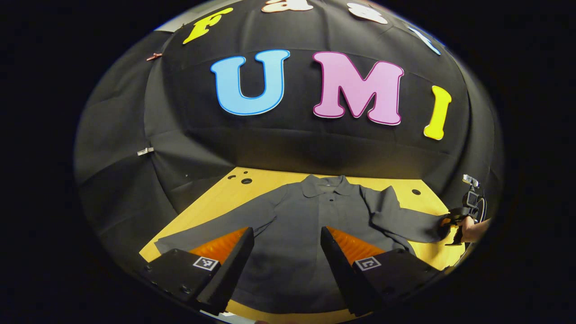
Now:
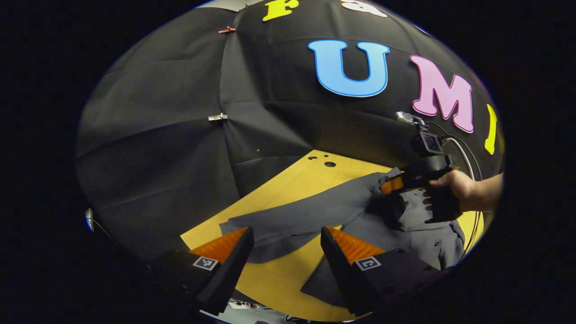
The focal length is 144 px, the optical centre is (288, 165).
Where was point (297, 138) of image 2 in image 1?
[218, 159]
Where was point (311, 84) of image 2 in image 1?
[215, 107]
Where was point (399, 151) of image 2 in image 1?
[312, 158]
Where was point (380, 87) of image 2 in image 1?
[276, 99]
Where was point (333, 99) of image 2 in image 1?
[235, 119]
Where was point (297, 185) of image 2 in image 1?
[210, 207]
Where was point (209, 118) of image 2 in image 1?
[138, 153]
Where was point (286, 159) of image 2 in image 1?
[211, 180]
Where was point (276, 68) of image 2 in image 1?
[188, 95]
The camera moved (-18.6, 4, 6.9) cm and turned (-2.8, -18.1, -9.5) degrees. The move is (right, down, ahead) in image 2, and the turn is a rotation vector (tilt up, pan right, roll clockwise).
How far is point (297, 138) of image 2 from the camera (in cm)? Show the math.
Match in image 1: (218, 159)
Lens distortion: too large to triangulate
Depth by eye ≈ 74.7 cm
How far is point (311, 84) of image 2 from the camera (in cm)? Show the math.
Match in image 1: (215, 107)
Lens distortion: too large to triangulate
Depth by eye ≈ 52.1 cm
